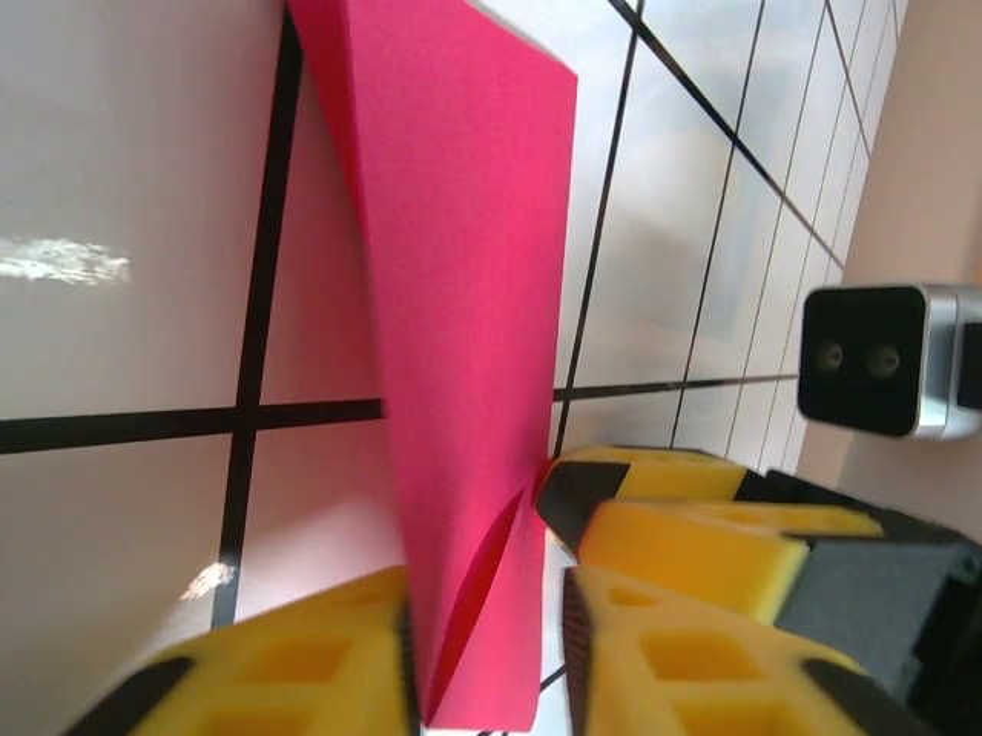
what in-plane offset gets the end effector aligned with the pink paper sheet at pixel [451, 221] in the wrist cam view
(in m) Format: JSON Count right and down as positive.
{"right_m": -0.007, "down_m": -0.051}
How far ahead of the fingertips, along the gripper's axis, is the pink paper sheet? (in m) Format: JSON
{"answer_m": 0.026}
